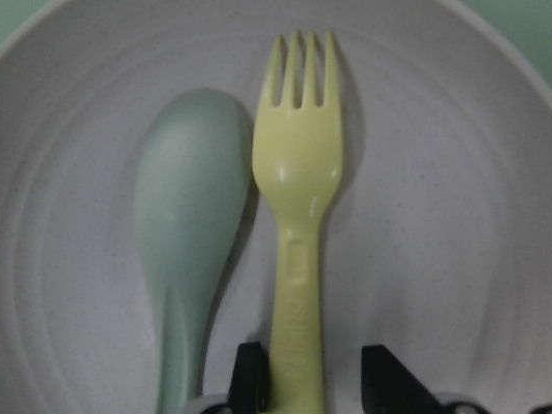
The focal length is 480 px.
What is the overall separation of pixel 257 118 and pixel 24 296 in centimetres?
9.5

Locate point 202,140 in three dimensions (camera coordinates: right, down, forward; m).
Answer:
(-0.021, -0.019, 0.136)

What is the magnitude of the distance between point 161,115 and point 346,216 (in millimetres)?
63

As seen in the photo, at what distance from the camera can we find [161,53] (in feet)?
0.449

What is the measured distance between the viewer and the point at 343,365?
14.7 centimetres

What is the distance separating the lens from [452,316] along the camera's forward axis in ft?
0.467

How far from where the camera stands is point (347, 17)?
0.128 metres

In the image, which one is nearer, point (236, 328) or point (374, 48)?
point (374, 48)

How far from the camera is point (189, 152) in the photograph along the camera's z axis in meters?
0.136

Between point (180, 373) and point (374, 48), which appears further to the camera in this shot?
point (180, 373)

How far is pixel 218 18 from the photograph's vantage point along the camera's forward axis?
5.20 inches

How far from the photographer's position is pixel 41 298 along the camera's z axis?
15.8cm

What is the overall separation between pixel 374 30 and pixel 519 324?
9.3cm

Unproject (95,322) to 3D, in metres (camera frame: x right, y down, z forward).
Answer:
(-0.060, 0.038, 0.160)

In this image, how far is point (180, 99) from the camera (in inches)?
5.57

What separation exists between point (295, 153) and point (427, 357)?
73 millimetres

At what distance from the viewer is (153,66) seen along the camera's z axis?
138 mm

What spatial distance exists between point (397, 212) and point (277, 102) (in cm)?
4.8

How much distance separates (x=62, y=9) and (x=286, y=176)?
73mm

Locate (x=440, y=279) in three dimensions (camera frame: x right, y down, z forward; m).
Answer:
(0.048, 0.021, 0.141)
